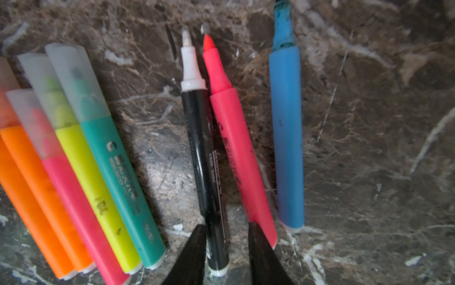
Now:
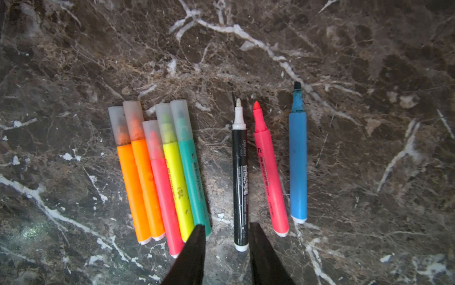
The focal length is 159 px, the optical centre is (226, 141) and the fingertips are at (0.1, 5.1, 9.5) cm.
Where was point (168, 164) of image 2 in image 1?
[72, 164]
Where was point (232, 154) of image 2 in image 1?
[187, 135]
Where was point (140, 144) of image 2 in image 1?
[16, 135]
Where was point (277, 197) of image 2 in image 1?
[255, 198]
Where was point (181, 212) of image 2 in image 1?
[109, 233]
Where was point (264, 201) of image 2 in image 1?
[239, 202]
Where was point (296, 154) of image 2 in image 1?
[283, 127]
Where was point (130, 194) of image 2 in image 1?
[24, 215]
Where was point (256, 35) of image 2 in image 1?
out of view
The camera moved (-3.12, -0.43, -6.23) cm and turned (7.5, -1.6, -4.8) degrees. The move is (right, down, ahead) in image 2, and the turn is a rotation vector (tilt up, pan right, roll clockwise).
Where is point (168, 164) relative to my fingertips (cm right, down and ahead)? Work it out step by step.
In image 1: (72, 164)
Lens distortion: small
Without the rotation = (72, 164) rotated by (-7.5, 1.6, 4.8) degrees = (75, 172)
Shift in x = 75 - 168 = -93 px
Pixels from centre = 75 - 226 = -151 px
Depth = (focal length * move right - pixels from centre * move ahead) / shift = (159 * (-3.12) - (-151) * (-6.23)) / (-93) = (-496.08 - 940.73) / (-93) = -1436.81 / (-93) = 15.4 cm
Right of the camera = (x - centre x) * depth / focal length = (168 - 226) * 15.4 / 159 = -5.6 cm
Down from the camera = (y - centre y) * depth / focal length = (164 - 141) * 15.4 / 159 = 2.2 cm
From the fingertips = (right, down, depth) - fingertips = (-5.6, 2.2, 15.4) - (0.1, 5.1, 9.5) = (-5.7, -2.9, 5.9) cm
Between the fingers? no
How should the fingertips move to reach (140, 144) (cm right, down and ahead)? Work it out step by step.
In image 1: (16, 135)
Lens distortion: small
Without the rotation = (16, 135) rotated by (-7.5, 1.6, 4.8) degrees = (29, 139)
Shift in x = 29 - 140 = -111 px
Pixels from centre = 29 - 226 = -197 px
Depth = (focal length * move right - pixels from centre * move ahead) / shift = (159 * (-3.12) - (-197) * (-6.23)) / (-111) = (-496.08 - 1227.31) / (-111) = -1723.39 / (-111) = 15.5 cm
Right of the camera = (x - centre x) * depth / focal length = (140 - 226) * 15.5 / 159 = -8.4 cm
Down from the camera = (y - centre y) * depth / focal length = (144 - 141) * 15.5 / 159 = 0.3 cm
From the fingertips = (right, down, depth) - fingertips = (-8.4, 0.3, 15.5) - (0.1, 5.1, 9.5) = (-8.5, -4.8, 6.0) cm
Between the fingers? no
